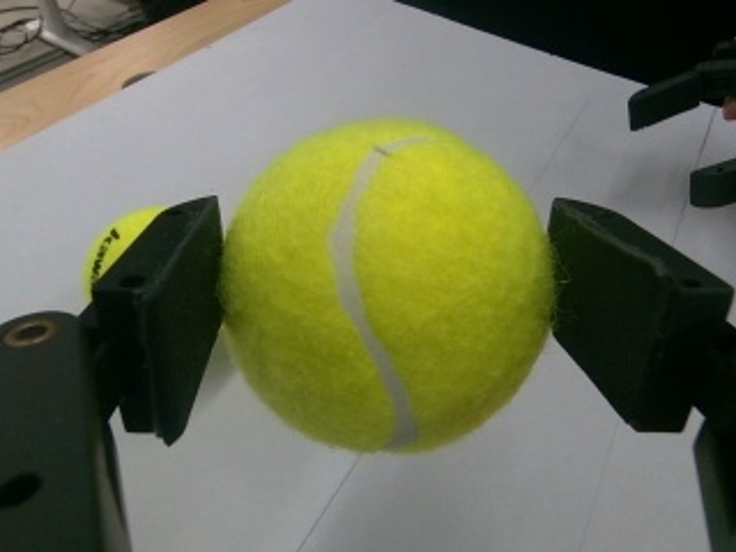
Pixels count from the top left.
depth of the spot at pixel (242, 238)
=> about 9.8 cm
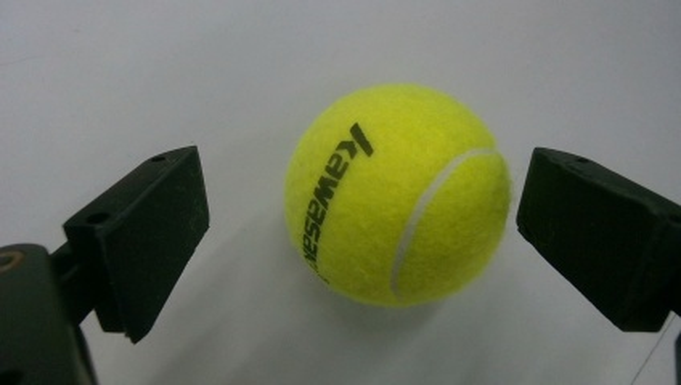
depth of the spot at pixel (98, 164)
=> about 13.3 cm
